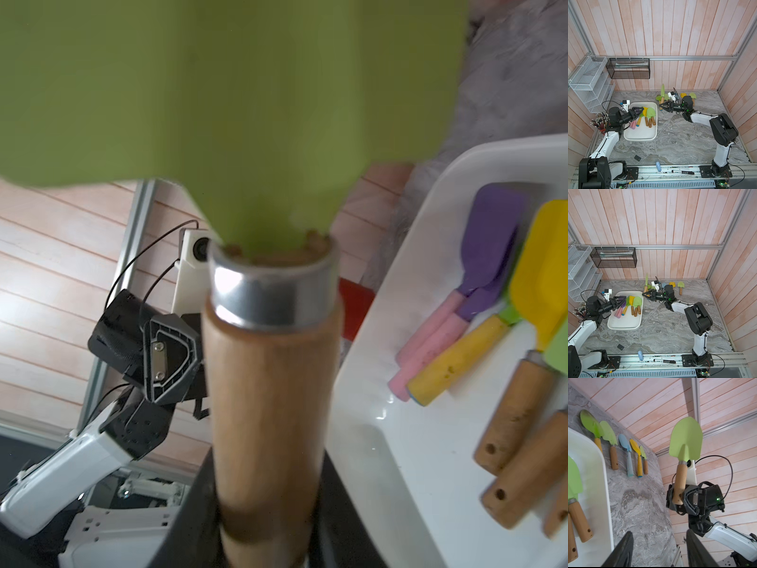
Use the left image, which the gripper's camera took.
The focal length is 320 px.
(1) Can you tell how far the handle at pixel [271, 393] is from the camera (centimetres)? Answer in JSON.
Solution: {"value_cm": 5.3}
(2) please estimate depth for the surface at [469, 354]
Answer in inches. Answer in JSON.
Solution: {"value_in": 11.0}
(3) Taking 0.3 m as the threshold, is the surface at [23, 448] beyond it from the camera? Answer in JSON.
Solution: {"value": true}
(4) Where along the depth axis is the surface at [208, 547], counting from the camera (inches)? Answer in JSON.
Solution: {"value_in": 2.6}
